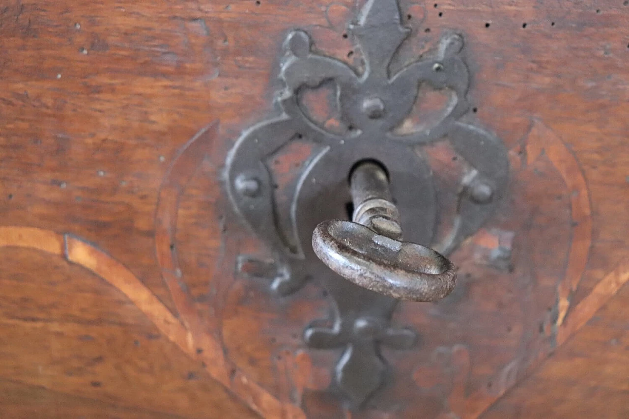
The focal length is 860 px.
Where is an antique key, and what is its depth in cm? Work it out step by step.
Location: (381, 245)
Edges: (350, 180), (433, 300)
Span in pixels = √((433 - 350)² + (300 - 180)²) = 146 px
Physical span ≈ 3.5 cm
Depth = focal length × physical span / span in pixels = 860 × 3.5 / 146 = 20.6 cm
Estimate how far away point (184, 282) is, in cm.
26.6
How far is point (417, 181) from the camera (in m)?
0.247
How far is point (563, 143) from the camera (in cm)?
24.4
